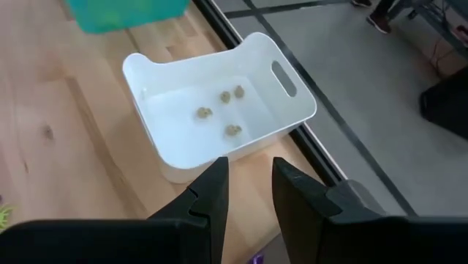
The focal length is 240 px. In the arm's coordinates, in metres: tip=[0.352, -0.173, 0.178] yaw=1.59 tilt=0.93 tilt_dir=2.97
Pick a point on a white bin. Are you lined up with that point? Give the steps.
White bin: at (219, 110)
Spot straight below the gripper: (202, 230)
Offset right in the image ≈ 0.012 m
Offset up in the image ≈ 0.156 m
Image right, in the arm's axes = (cos(yaw), sin(yaw)) = (cos(1.59), sin(1.59)) = (-0.019, 1.000)
Image up, in the arm's axes = (-sin(yaw), cos(yaw)) = (-1.000, -0.019)
Move = offset right × image right + offset up × image up = 0.012 × (-0.019, 1.000) + 0.156 × (-1.000, -0.019) = (-0.156, 0.009) m
Goal = tip + move = (0.352, -0.173) + (-0.156, 0.009) = (0.196, -0.164) m
Length of the move = √((-0.156)² + 0.009²) = 0.156 m
Lined up (within 0.02 m)? 0.156 ≥ 0.02, so no
